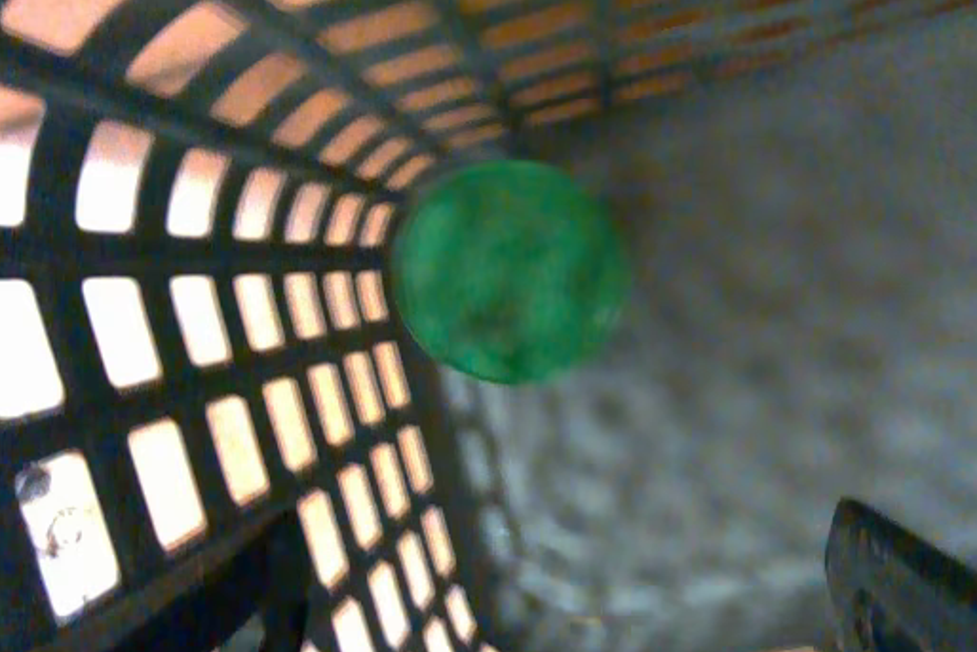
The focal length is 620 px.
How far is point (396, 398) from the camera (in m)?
0.239
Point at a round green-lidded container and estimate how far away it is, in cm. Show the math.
Location: (508, 249)
Edges: (404, 319), (610, 222)
Size in pixels = √((610 - 404)² + (319 - 222)²) = 228 px
Real size ≈ 6.6 cm
Distance = focal length · real size / size in pixels = 620 · 6.6 / 228 = 17.9 cm
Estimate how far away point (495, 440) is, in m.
0.268
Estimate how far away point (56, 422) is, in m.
0.110
